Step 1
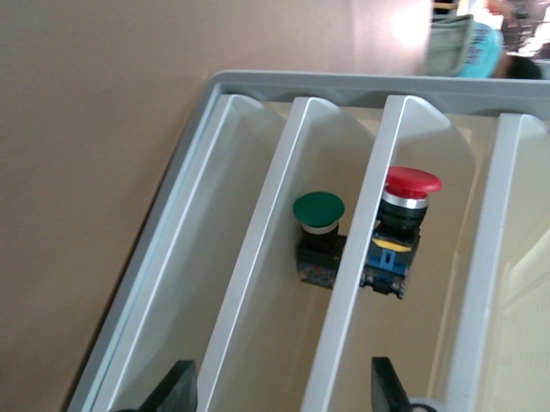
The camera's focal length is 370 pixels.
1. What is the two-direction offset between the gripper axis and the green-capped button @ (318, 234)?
Right: 18 millimeters, up: 51 millimeters
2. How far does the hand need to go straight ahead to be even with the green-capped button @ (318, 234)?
Roughly 118 millimeters
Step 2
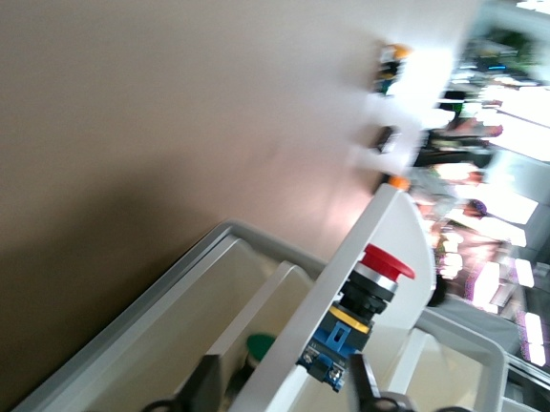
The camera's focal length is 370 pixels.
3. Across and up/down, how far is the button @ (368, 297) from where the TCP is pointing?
Right: 42 millimeters, up: 25 millimeters
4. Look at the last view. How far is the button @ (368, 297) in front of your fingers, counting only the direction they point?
Roughly 37 millimeters
